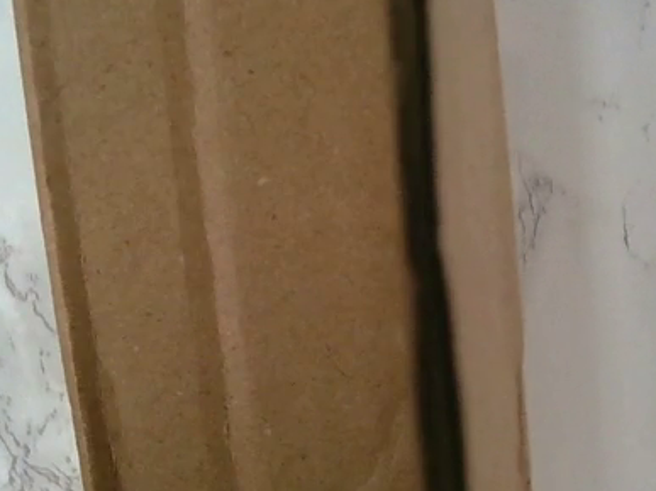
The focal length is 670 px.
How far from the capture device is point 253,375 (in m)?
0.065

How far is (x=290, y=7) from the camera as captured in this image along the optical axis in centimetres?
6.5

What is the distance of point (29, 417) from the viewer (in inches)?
8.56

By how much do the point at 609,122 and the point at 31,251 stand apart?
214 mm

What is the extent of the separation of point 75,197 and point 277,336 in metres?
0.024

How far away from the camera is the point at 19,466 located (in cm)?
21.6

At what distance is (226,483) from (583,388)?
21.6 centimetres

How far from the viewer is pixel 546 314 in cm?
24.9

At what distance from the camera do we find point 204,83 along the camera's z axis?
0.065 meters

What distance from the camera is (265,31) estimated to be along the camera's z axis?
65 mm

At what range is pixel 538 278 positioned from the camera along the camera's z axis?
0.817ft

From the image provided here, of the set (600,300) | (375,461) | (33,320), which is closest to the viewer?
(375,461)

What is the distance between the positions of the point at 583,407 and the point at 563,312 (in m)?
0.037

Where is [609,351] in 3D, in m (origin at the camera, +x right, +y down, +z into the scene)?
(0.108, 0.041, 0.252)

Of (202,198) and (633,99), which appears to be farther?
(633,99)

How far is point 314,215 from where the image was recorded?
6.5cm

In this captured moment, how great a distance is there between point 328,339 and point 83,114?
0.032 m

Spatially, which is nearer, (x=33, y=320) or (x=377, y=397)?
(x=377, y=397)

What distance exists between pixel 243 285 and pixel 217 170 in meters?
0.011

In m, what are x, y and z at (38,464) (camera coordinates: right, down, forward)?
(-0.097, 0.073, 0.217)

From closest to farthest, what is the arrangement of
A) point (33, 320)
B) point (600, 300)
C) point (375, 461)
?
point (375, 461), point (33, 320), point (600, 300)

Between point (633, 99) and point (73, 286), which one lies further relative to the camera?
point (633, 99)

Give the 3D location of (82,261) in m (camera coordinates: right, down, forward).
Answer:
(-0.024, 0.002, 0.066)
